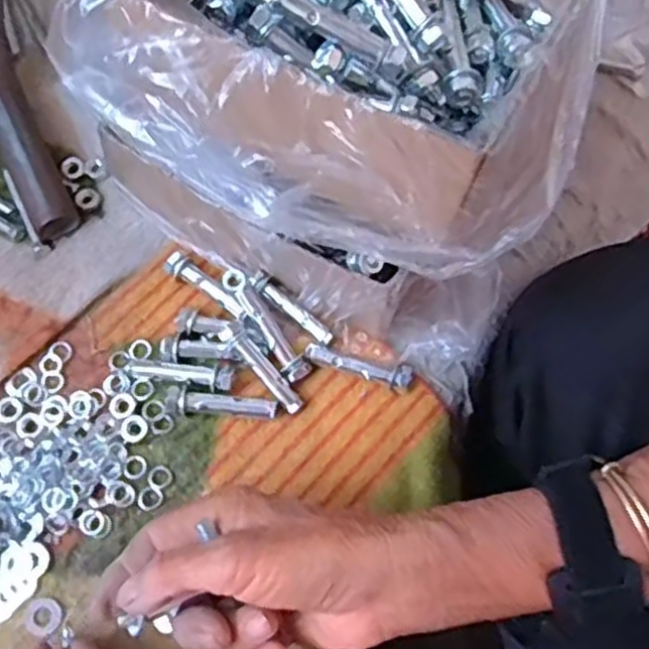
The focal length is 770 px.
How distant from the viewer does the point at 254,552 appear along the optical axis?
30.5cm

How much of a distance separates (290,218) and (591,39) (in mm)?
146

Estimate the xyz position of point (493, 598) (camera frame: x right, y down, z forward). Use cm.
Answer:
(6.7, 10.8, 31.3)

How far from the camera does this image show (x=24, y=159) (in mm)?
418

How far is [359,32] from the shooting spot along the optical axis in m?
0.301

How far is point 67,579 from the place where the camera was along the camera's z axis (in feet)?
1.233

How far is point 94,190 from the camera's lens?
440mm

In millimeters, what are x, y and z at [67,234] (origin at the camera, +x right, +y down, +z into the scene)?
(-146, -51, 430)

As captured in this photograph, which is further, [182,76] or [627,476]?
[627,476]

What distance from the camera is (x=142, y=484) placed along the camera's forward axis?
1.279 ft

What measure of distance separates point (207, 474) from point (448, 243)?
17.1cm

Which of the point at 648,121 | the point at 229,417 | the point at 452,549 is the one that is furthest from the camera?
the point at 648,121

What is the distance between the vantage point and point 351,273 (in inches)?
14.20

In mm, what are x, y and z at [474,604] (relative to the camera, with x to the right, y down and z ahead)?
(59, 111, 313)

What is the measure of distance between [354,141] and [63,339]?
0.685 feet

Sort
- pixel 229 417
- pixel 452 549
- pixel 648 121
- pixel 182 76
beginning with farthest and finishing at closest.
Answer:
pixel 648 121 > pixel 229 417 > pixel 452 549 > pixel 182 76

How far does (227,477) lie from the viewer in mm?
392

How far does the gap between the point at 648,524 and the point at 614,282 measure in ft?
0.428

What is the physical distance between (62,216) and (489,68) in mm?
238

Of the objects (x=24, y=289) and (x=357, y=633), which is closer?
(x=357, y=633)

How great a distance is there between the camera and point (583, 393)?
0.379m

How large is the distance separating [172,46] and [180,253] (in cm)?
15.8

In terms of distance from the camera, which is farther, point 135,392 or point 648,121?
point 648,121
